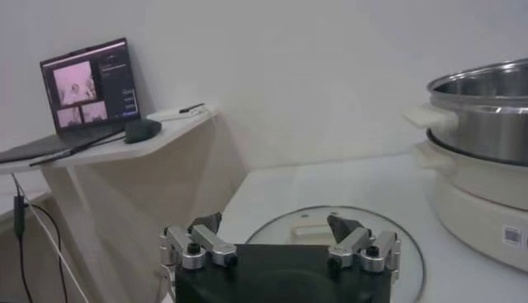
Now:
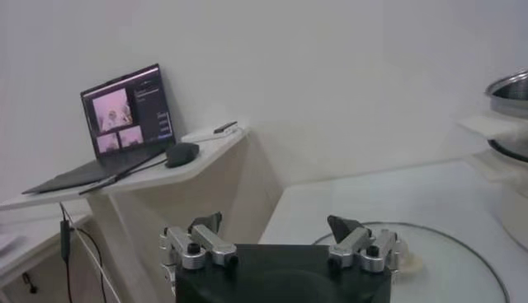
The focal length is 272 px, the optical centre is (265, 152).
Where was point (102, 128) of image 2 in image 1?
[63, 102]
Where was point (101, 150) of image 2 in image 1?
[62, 124]
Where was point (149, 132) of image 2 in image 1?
[114, 109]
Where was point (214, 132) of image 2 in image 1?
[180, 111]
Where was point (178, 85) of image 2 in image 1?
[146, 62]
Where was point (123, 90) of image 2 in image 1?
[87, 62]
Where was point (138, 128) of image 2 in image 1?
[102, 103]
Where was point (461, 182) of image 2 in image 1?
[409, 172]
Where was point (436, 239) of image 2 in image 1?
[377, 221]
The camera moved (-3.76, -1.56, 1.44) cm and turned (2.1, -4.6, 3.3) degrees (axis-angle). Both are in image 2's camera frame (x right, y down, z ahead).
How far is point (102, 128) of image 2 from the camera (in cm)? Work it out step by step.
In image 1: (63, 102)
Lens distortion: small
Corrected for the turn = (63, 102) rotated by (-2.1, 4.6, -3.3) degrees = (94, 125)
Parallax in x = 94 - 102 = -8 px, too small to triangulate
Estimated depth: about 92.3 cm
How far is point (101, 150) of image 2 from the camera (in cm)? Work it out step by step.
In image 1: (62, 124)
Lens distortion: small
Corrected for the turn = (62, 124) rotated by (-2.1, 4.6, -3.3) degrees = (94, 146)
Parallax in x = 94 - 101 = -7 px, too small to triangulate
Estimated depth: about 94.4 cm
